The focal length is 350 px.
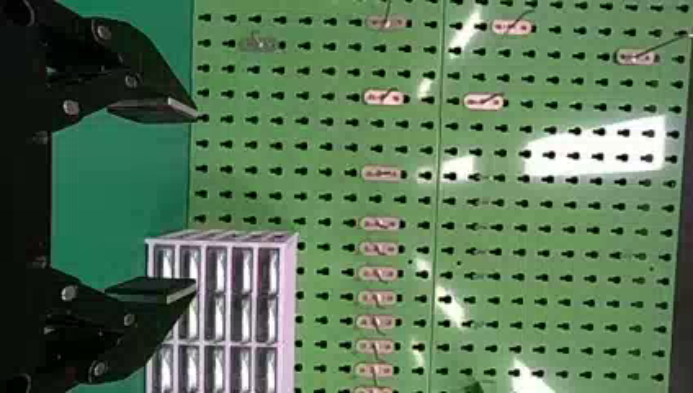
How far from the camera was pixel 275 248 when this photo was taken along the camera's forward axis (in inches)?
22.02

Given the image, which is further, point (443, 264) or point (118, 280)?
point (443, 264)

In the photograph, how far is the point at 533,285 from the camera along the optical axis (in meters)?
0.715

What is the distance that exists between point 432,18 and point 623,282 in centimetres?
66.0

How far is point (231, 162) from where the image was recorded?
70.1cm

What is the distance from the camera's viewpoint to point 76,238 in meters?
0.419

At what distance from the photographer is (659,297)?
2.350ft

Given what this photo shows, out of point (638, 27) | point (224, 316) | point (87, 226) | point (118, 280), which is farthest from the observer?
point (638, 27)

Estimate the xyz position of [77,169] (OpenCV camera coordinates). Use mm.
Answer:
(-321, -35, 419)

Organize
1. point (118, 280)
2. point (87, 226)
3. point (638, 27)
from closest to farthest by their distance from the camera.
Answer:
point (87, 226), point (118, 280), point (638, 27)

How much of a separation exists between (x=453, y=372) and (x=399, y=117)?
53.1 cm

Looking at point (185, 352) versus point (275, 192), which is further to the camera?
point (275, 192)

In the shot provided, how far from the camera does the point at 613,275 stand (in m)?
0.714

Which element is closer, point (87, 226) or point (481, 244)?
point (87, 226)

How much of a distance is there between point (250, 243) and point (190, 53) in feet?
1.331

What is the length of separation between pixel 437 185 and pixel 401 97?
0.621 ft

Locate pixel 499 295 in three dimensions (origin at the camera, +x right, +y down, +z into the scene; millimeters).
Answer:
(313, 196, 714)

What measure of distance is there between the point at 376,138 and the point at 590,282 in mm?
530

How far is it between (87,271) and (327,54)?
1.769ft

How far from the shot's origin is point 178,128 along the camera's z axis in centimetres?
65.3

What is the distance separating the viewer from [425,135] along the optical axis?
2.305 feet

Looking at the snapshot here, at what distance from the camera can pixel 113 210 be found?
48.1cm

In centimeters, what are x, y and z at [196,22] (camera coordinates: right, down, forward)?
(-29.4, -35.0, 69.2)
